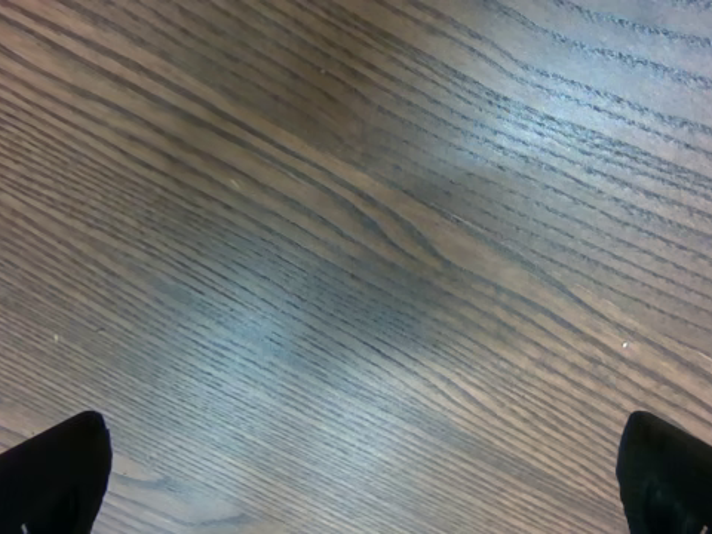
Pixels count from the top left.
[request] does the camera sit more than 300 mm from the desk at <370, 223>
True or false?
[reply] false
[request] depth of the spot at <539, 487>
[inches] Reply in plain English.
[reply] The camera is separated from the spot at <539, 487> by 7.8 in.
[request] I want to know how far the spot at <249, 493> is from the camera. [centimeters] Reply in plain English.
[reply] From the viewpoint of this photo, the spot at <249, 493> is 21.2 cm away.
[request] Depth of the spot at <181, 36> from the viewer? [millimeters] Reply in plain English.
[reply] The camera is separated from the spot at <181, 36> by 148 mm.
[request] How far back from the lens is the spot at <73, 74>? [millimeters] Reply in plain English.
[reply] The z-distance from the camera to the spot at <73, 74> is 155 mm.
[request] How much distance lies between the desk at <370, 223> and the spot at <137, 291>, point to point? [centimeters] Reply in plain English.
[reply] The distance separating the desk at <370, 223> and the spot at <137, 291> is roughly 9.2 cm.
